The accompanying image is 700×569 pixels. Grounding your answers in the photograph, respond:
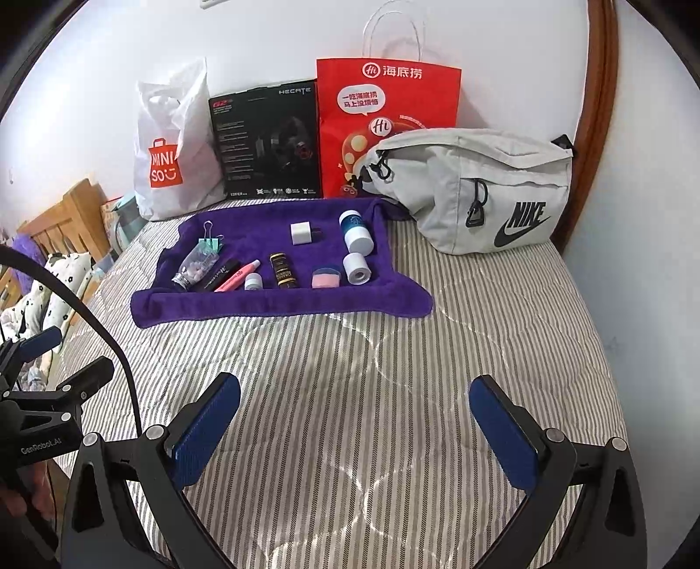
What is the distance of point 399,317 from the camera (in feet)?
1.026

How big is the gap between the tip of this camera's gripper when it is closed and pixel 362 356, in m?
0.153

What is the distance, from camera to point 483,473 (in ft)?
0.625

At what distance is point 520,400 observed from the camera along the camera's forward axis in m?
0.237

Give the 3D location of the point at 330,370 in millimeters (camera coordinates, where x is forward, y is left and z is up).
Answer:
(269, 26, -75)

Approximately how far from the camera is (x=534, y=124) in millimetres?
397

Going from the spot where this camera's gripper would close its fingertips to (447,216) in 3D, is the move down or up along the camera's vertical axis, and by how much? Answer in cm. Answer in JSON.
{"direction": "up", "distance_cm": 14.7}

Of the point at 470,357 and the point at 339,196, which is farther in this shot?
the point at 339,196

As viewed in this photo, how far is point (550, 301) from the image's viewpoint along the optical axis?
12.96 inches

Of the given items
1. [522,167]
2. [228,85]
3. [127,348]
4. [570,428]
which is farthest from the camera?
[228,85]

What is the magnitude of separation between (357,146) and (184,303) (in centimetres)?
35.4

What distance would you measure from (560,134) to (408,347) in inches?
23.62

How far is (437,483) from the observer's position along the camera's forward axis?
190 millimetres

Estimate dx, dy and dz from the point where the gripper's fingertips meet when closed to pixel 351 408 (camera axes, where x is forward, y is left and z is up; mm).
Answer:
(112, 5, -69)

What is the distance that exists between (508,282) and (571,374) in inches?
6.52

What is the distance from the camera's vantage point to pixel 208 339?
0.955 ft

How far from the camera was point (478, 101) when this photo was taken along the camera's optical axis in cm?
39.1

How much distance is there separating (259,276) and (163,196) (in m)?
0.342

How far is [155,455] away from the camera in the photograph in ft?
0.167

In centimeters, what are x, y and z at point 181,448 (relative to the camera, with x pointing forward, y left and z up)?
(5.9, 5.2, -4.5)

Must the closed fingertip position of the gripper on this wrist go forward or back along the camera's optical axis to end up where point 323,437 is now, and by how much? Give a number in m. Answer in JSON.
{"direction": "forward", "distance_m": 0.092}

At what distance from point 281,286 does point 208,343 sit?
11.8cm

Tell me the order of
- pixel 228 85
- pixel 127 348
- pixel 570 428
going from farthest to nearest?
pixel 228 85 > pixel 127 348 > pixel 570 428

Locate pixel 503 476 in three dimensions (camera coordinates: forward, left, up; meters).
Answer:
(0.185, -0.141, -0.170)

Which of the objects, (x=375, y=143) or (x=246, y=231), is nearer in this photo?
(x=375, y=143)

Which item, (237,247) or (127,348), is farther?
(237,247)

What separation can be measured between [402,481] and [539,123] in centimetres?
68.3
